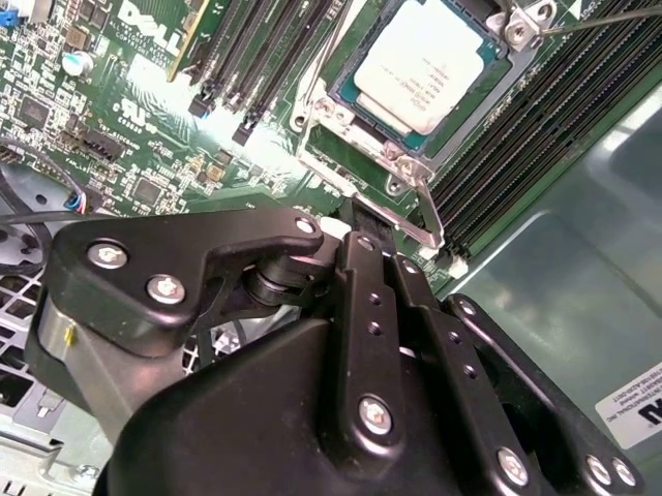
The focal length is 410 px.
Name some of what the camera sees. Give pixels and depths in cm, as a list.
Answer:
- cpu (429, 62): 16.8 cm
- thin lever (604, 22): 14.1 cm

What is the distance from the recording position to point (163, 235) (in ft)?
0.282

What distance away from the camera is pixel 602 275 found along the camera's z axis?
0.159m

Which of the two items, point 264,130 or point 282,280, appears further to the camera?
point 264,130

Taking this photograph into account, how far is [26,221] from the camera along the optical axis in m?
0.195

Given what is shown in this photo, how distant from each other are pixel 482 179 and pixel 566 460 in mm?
143

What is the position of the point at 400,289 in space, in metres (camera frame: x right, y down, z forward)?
(0.020, 0.013, 0.118)

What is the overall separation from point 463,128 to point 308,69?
75 mm

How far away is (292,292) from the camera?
0.383ft

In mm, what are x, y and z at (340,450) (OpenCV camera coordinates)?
(2, 31, 61)

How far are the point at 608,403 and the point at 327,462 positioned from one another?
117mm

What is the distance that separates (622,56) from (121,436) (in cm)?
21.9

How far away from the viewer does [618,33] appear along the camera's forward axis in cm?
16.7

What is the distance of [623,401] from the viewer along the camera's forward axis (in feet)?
0.425

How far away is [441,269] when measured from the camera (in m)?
0.231

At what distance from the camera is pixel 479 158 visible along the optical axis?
19.4 centimetres

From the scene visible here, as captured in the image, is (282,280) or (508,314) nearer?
(282,280)

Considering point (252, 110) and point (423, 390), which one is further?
point (252, 110)
